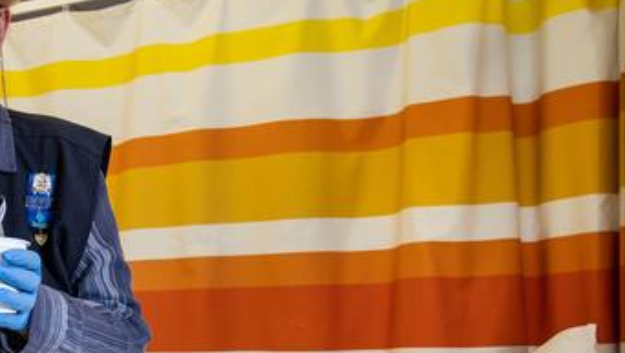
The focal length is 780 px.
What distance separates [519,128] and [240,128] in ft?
3.16

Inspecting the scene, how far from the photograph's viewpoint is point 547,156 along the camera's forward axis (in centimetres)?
261

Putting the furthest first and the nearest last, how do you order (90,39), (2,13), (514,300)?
(90,39)
(514,300)
(2,13)

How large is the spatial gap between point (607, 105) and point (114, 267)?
180 cm

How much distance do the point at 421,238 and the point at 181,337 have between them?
3.17 feet

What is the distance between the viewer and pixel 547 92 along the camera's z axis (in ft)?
8.64

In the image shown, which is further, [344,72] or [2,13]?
[344,72]

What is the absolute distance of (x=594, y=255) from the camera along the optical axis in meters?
2.49

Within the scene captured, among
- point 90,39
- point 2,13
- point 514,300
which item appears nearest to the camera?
point 2,13

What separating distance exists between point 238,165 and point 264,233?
0.27 m

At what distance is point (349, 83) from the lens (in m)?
2.85

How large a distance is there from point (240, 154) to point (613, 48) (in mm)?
1257

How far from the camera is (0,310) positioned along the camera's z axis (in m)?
1.00

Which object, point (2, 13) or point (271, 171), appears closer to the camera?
point (2, 13)

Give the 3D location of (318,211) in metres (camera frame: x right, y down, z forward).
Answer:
(0.02, 0.13, 2.83)

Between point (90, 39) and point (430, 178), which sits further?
point (90, 39)

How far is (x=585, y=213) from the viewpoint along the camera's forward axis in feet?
8.28

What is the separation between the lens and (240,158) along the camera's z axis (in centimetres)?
290

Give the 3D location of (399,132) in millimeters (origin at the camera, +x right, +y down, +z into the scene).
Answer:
(290, -147, 2767)

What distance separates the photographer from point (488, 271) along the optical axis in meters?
2.59

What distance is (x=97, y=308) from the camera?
122 centimetres

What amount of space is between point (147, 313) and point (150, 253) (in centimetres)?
23

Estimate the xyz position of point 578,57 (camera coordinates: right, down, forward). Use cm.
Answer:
(81, -36, 261)
